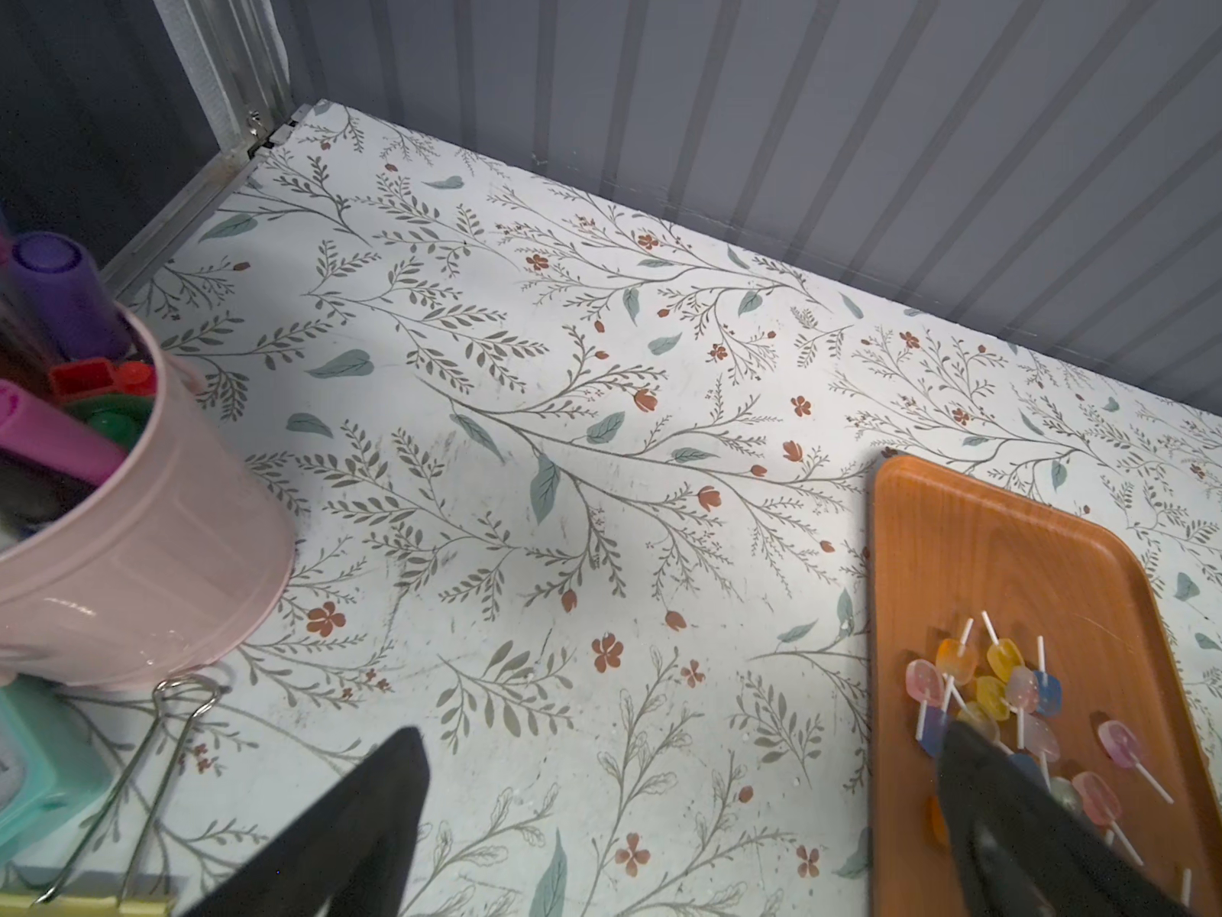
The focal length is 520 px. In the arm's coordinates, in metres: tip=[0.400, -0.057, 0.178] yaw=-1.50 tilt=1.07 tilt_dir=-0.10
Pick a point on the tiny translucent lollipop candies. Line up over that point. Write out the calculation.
Tiny translucent lollipop candies: pixel (1000, 699)
Going straight down, the gripper lands at: (574, 786)
Gap right in the picture ≈ 0.233 m
Gap up in the picture ≈ 0.040 m
Picture right, in the arm's axes = (cos(yaw), sin(yaw)) = (cos(-1.50), sin(-1.50)) = (0.071, -0.997)
Picture up, in the arm's axes = (-sin(yaw), cos(yaw)) = (0.997, 0.071)
Move = gap right × picture right + gap up × picture up = 0.233 × (0.071, -0.997) + 0.040 × (0.997, 0.071) = (0.056, -0.229) m
Goal = tip + move = (0.400, -0.057) + (0.056, -0.229) = (0.456, -0.286) m
Length of the move = √(0.056² + (-0.229)²) = 0.236 m
Lined up already (within 0.02 m)? 0.236 ≥ 0.02, so no
